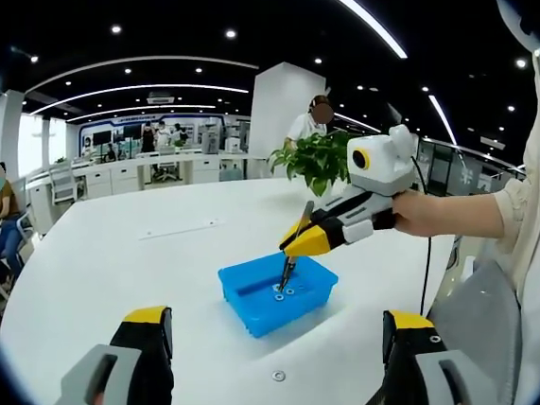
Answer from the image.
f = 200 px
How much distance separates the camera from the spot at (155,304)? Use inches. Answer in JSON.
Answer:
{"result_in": 10.4}
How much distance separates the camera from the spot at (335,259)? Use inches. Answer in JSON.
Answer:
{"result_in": 17.5}
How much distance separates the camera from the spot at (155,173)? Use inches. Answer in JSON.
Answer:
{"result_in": 168.8}
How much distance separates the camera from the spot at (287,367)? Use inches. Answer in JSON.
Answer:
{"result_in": 7.3}
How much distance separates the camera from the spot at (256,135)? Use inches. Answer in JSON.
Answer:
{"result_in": 138.5}
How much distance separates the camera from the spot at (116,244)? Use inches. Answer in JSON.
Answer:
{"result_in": 16.3}
